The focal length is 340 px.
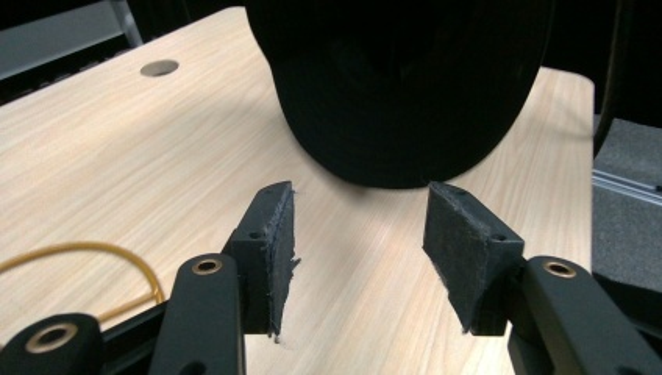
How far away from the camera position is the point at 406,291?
8.98 inches

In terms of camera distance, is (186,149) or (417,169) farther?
(186,149)

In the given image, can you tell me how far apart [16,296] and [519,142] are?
435mm

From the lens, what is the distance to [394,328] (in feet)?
0.689

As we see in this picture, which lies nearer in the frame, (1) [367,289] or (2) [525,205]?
(1) [367,289]

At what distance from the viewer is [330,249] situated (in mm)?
251

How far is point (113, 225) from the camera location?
0.871 ft

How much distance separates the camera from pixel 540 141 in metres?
0.346

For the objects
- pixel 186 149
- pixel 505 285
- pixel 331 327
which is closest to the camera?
pixel 505 285

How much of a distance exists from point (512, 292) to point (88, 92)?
48.9 cm

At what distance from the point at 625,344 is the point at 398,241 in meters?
0.209

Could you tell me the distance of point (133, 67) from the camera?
45.2 cm

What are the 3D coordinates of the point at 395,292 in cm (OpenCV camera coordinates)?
(4.5, 7.1, 22.7)

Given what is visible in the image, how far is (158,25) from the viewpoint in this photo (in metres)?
1.935

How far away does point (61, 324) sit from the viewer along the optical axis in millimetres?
53

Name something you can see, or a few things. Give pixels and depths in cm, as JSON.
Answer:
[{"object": "stand", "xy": [86, 261], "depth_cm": 24.2}]

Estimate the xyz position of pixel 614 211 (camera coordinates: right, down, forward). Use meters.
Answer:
(0.996, 0.087, 1.171)
